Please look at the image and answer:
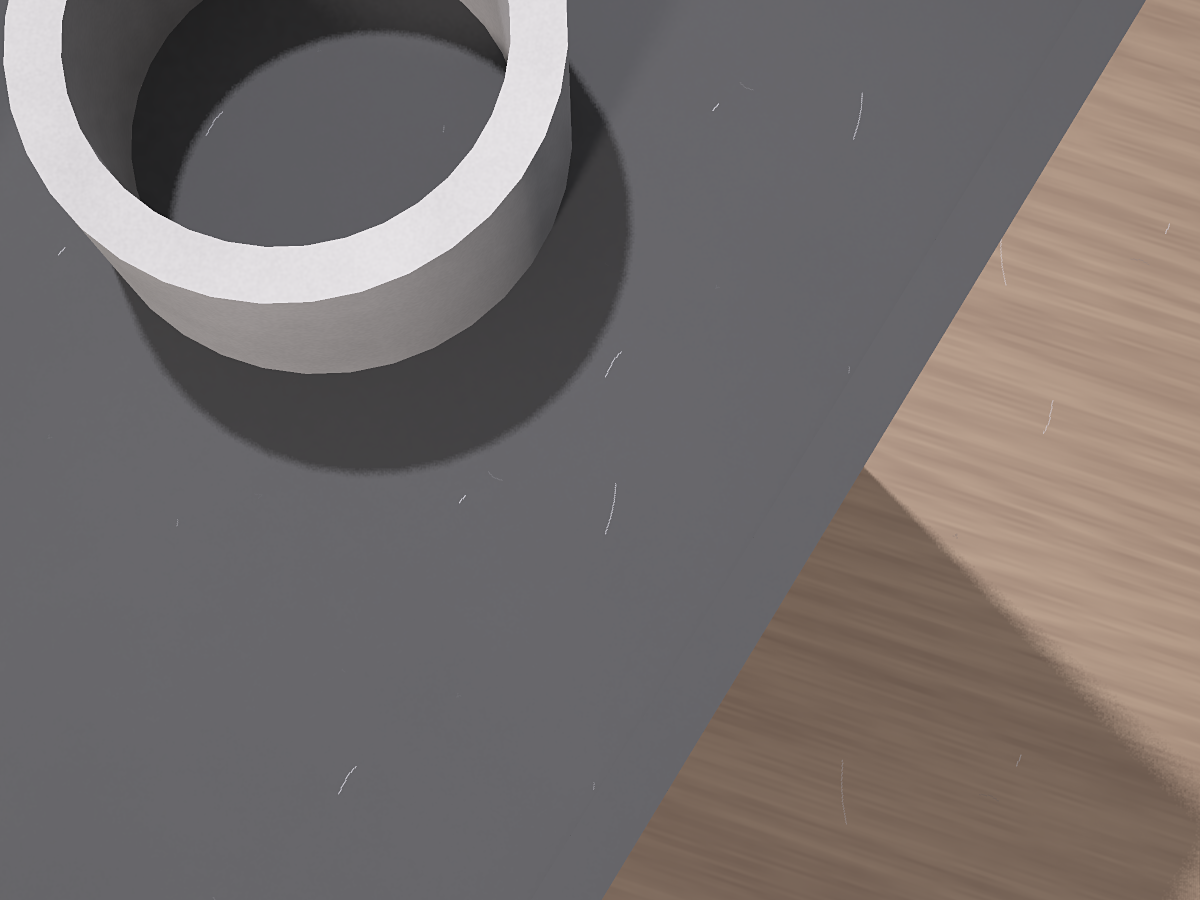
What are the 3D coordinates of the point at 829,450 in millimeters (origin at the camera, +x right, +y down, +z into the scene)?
(43, 0, 348)

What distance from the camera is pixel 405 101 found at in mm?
362

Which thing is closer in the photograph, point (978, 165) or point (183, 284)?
point (183, 284)

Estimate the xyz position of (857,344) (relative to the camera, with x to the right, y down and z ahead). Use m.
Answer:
(0.049, -0.020, 0.353)

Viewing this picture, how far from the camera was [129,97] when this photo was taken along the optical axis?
1.172 feet

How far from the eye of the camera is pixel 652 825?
899 millimetres

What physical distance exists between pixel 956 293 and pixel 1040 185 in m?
0.64

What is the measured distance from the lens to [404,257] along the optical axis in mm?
306

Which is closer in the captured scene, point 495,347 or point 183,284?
point 183,284

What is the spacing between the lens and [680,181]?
0.36 metres

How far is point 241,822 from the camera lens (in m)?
0.34

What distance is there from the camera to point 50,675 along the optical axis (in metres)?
0.34

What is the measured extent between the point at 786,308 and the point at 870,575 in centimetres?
58.5

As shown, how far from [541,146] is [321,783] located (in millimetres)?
121

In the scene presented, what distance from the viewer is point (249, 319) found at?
316 mm

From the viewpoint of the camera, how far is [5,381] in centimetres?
35.1

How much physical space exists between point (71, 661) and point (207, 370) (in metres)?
0.06

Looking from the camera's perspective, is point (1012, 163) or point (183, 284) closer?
point (183, 284)

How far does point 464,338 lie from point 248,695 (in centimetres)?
7.8

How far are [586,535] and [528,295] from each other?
4.8cm

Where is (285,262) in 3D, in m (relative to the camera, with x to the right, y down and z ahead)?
(-0.052, -0.031, 0.306)
